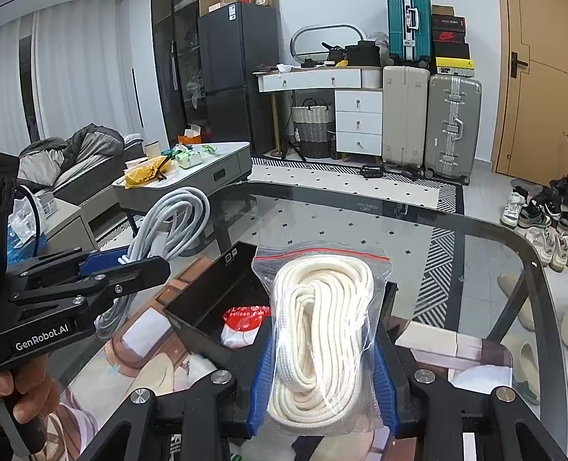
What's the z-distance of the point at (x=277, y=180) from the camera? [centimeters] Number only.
187.5
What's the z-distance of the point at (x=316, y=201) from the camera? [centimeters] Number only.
58.3
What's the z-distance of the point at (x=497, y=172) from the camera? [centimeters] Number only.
174.8
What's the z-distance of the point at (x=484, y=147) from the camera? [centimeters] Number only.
174.2
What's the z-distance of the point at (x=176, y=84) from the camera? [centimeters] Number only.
248.8
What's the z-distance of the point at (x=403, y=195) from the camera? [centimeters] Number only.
149.5
